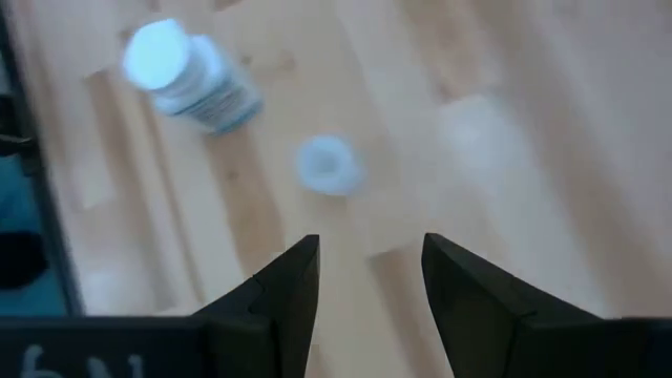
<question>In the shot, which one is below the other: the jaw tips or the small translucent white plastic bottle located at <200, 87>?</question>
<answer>the jaw tips</answer>
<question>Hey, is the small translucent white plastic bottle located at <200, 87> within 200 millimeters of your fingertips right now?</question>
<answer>yes</answer>
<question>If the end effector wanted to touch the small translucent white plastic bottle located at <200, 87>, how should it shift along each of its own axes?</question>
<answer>left 96 millimeters; up 42 millimeters; forward 121 millimeters</answer>
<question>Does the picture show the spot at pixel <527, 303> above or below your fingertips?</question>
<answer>below</answer>
